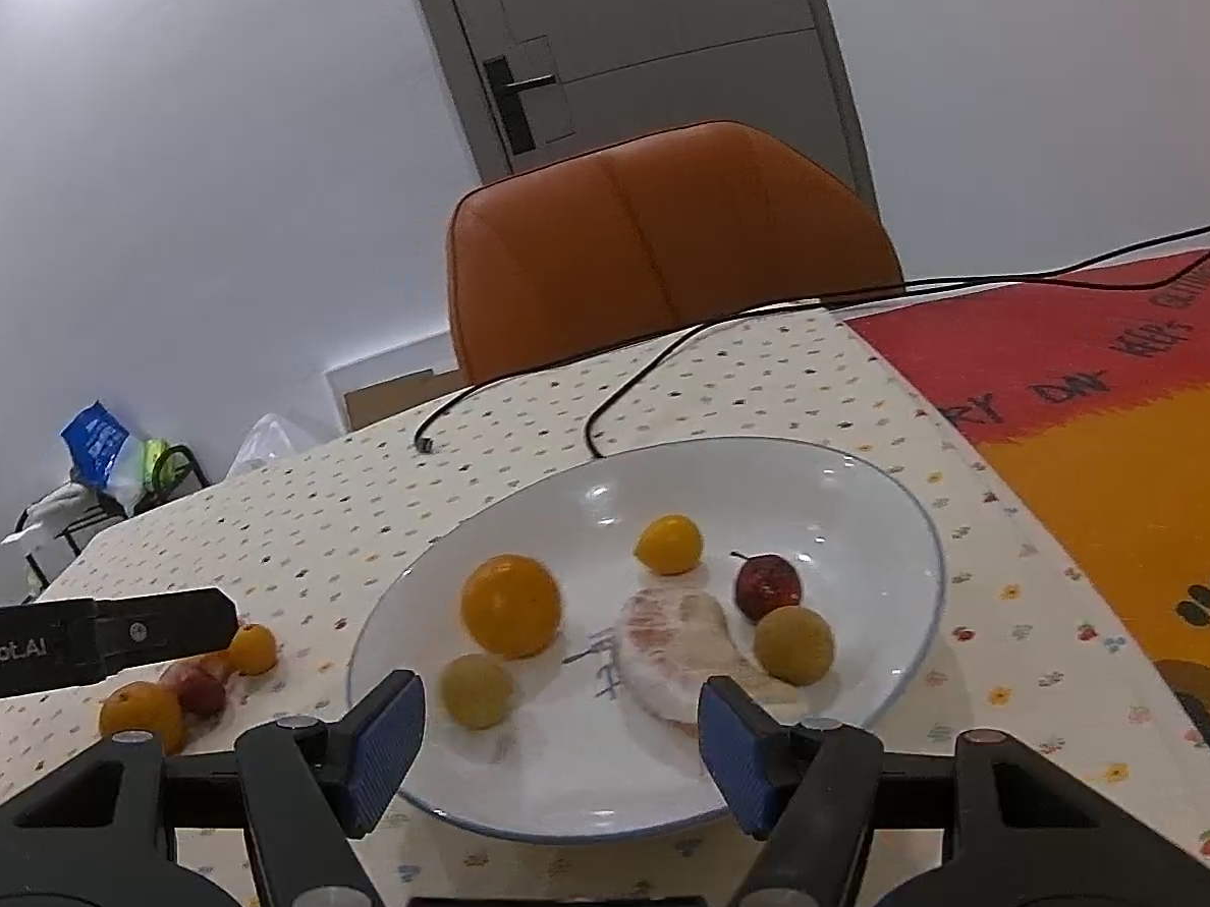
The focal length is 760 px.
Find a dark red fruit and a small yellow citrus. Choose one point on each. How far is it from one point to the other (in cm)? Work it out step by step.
Dark red fruit: pixel (766, 585), depth ≈ 25.5 cm
Small yellow citrus: pixel (669, 545), depth ≈ 29.9 cm
Offset in the image plane ≈ 3.0 cm
Depth offset = 29.9 - 25.5 = 4.4 cm
Straight-line distance = √(offset in the image plane² + depth offset²) = √(3.0² + 4.4²) = 5.3 cm
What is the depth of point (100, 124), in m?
1.50
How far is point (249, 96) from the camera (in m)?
1.50
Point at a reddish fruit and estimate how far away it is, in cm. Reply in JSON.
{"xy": [201, 692], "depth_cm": 32.1}
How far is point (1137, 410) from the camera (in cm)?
30.6
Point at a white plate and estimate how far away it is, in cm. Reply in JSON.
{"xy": [893, 487], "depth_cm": 25.1}
